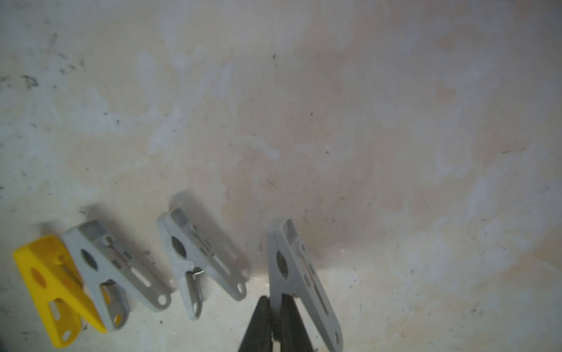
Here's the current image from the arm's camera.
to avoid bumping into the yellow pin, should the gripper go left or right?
right
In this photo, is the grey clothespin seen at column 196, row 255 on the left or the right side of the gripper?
left
